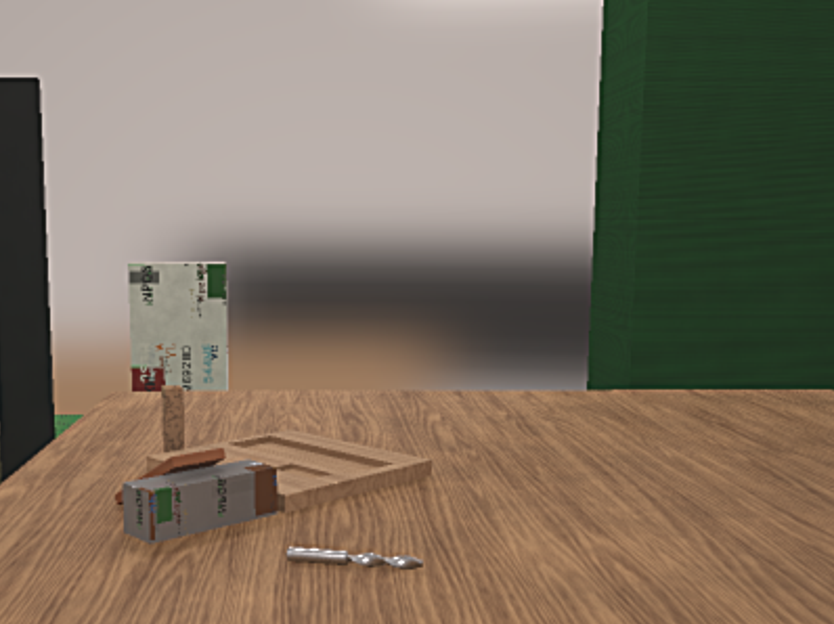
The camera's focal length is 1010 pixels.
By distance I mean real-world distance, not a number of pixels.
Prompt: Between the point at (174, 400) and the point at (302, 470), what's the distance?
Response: approx. 5.4 in

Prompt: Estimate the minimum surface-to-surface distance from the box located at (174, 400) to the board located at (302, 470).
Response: approx. 0.6 in

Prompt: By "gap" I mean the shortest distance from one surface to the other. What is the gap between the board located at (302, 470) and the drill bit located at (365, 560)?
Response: approx. 3.8 in

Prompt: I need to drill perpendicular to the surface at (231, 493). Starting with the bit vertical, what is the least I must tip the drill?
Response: approx. 90 deg

